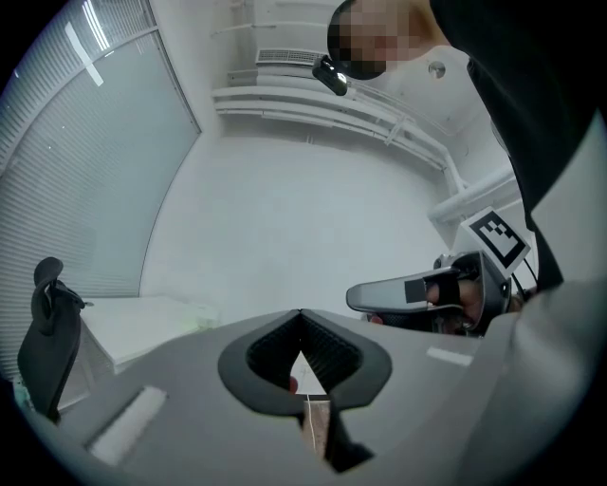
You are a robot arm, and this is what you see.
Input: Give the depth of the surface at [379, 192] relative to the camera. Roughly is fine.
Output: 142 cm.
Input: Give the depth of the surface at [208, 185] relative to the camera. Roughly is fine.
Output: 121 cm.
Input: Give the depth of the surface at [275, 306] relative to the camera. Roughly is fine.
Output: 106 cm.
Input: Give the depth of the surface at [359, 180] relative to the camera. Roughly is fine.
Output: 142 cm.
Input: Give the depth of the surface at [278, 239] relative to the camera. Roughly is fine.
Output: 118 cm.
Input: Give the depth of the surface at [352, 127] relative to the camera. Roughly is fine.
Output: 124 cm.
